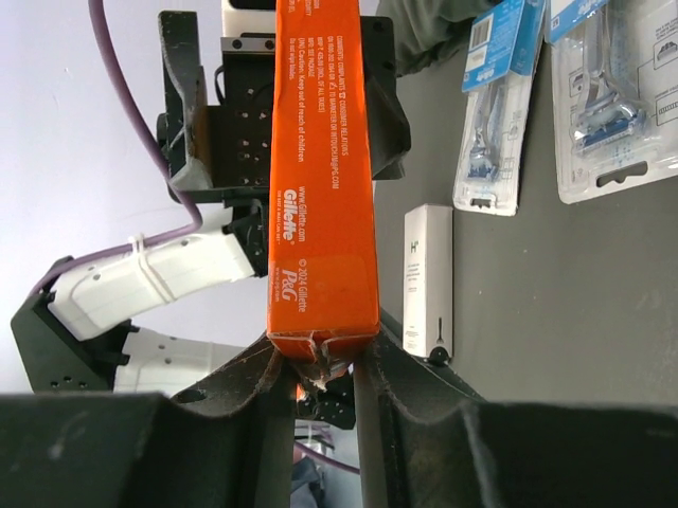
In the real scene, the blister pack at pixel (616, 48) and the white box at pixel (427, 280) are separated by twenty-five centimetres, point to point.
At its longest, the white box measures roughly sixteen centimetres.
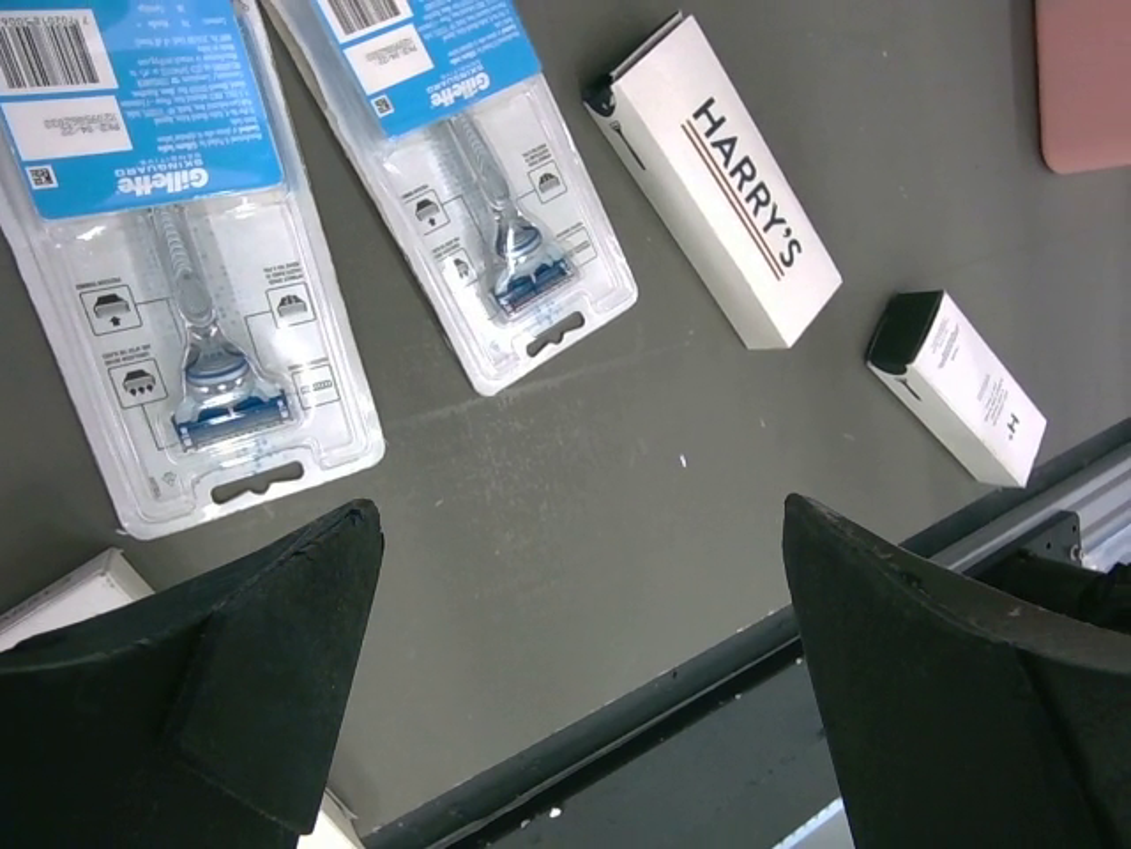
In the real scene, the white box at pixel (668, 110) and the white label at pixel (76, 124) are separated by twenty-four centimetres, point to point.
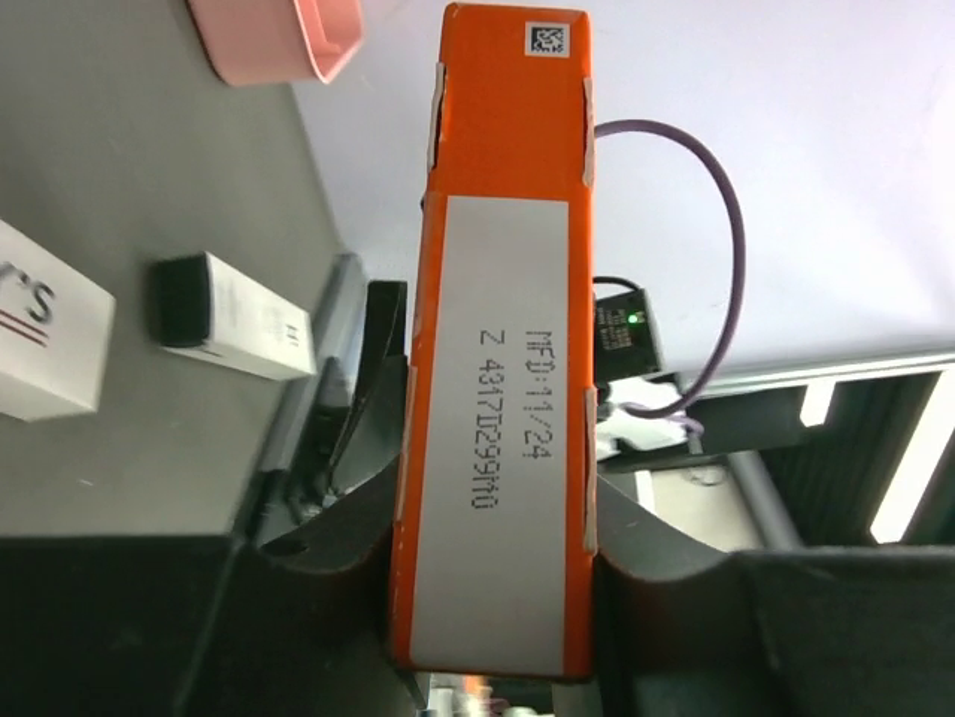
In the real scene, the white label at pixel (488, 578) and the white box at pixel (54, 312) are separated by twenty-four centimetres, point to point.
